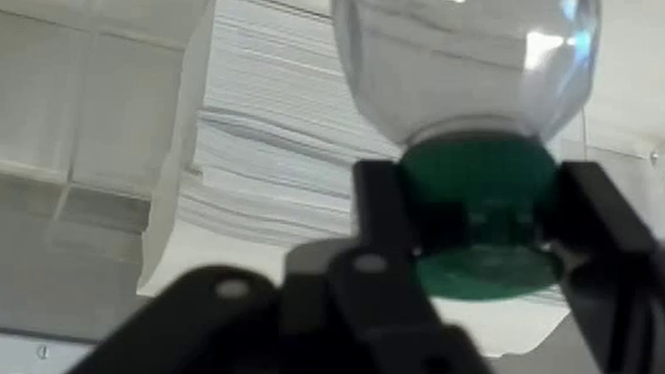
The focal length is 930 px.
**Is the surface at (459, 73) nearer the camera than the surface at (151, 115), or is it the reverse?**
surface at (459, 73)

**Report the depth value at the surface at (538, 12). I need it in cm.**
17.2

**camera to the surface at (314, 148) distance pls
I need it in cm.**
49.1

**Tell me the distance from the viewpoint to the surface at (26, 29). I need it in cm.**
59.0

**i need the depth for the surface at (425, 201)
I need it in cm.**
16.0

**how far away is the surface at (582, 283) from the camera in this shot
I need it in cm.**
15.4

